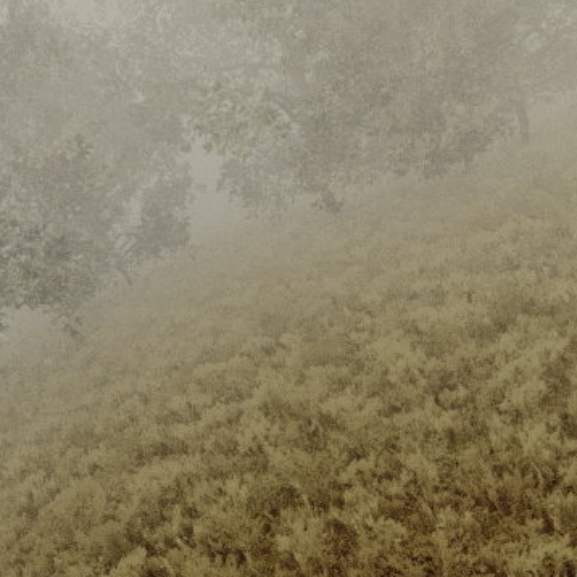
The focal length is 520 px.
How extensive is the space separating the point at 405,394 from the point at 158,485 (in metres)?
3.31

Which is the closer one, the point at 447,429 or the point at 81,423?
the point at 447,429

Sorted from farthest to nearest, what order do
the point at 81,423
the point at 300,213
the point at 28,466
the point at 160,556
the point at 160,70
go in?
the point at 300,213
the point at 160,70
the point at 81,423
the point at 28,466
the point at 160,556

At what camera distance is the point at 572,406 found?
16.8 feet

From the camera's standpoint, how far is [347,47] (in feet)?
46.2

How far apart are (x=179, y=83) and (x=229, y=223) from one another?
15976mm

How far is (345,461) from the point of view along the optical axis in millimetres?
5890

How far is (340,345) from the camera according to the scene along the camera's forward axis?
8.96 m

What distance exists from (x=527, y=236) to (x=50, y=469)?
9.96 meters

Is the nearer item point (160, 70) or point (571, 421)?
point (571, 421)

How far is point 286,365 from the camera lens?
916cm

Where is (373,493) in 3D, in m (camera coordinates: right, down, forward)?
(0.86, 2.15, 5.23)

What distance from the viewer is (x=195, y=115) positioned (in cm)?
1877

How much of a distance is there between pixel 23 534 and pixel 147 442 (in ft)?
7.26

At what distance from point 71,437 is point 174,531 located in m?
4.70

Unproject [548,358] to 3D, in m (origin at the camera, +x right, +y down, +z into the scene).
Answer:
(3.12, 0.88, 6.42)

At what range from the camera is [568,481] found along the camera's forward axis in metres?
4.40

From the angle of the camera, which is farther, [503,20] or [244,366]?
[503,20]

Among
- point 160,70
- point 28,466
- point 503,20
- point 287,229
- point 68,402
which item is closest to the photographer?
point 28,466

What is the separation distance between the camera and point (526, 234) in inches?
415

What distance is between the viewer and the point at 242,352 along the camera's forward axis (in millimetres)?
10267

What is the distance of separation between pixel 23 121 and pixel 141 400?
43.9 feet

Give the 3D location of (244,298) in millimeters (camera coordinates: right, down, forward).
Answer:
(-1197, 331, 13409)
